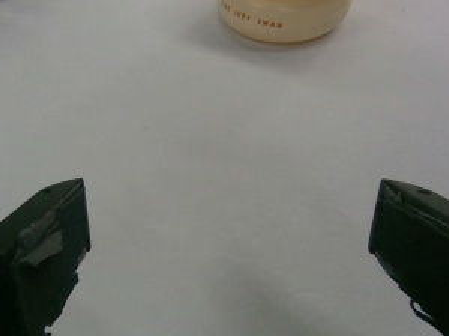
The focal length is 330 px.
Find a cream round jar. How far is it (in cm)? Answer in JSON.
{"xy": [286, 18], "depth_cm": 22.3}
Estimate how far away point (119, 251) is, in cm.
15.3
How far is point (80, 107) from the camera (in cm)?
21.6
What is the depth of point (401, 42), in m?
0.239
